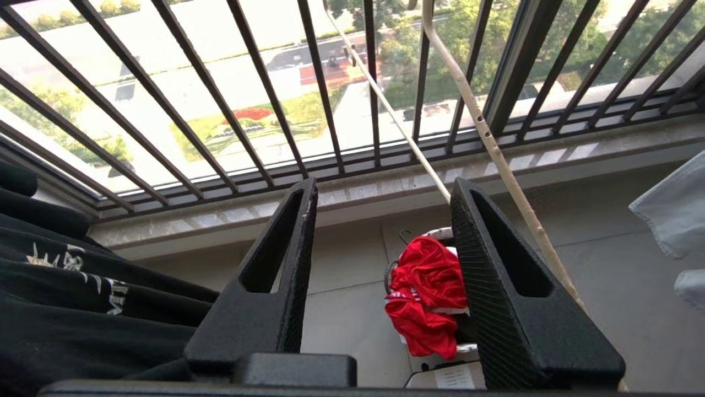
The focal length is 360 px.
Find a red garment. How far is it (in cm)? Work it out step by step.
Position in the image: (427, 285)
Edges: (417, 356), (437, 241)
Size in the image = √((437 − 417)² + (356 − 241)²) = 117 px
True size ≈ 32.9 cm
Distance from the camera = focal length × true size / size in the image = 360 × 32.9 / 117 = 101.2 cm
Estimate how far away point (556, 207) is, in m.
1.475
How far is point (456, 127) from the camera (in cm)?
114.3
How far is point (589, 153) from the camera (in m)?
1.274
